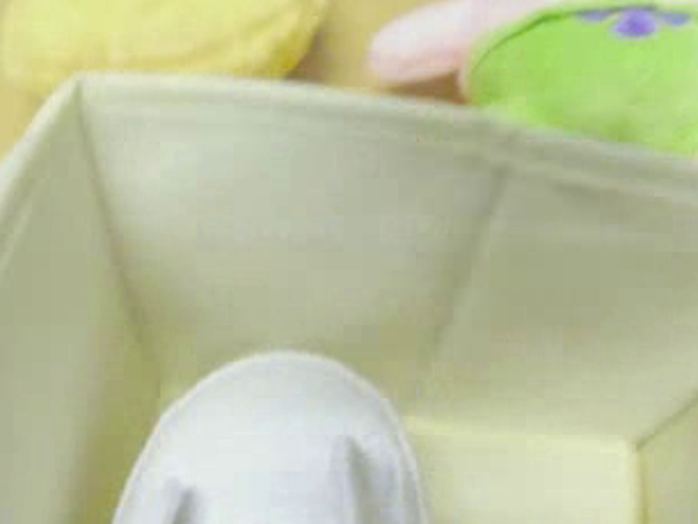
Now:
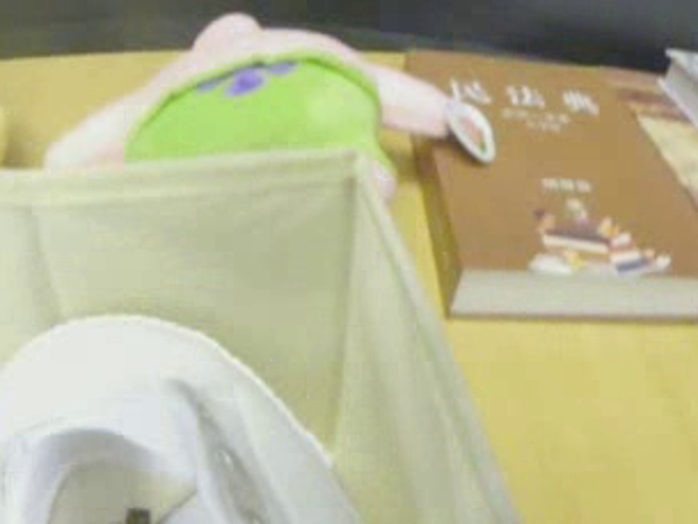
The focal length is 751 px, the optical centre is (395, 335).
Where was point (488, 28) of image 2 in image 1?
out of view
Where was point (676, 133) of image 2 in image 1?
out of view
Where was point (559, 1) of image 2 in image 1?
out of view
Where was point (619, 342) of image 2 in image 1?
out of view
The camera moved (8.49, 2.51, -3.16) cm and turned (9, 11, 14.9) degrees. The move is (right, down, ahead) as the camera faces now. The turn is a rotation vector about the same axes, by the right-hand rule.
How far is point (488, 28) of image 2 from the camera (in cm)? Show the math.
Same point in image 1: out of view, so can't triangulate
Estimated depth ~ 77.6 cm
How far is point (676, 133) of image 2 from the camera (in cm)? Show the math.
Same point in image 1: out of view, so can't triangulate
Estimated depth ~ 54.2 cm
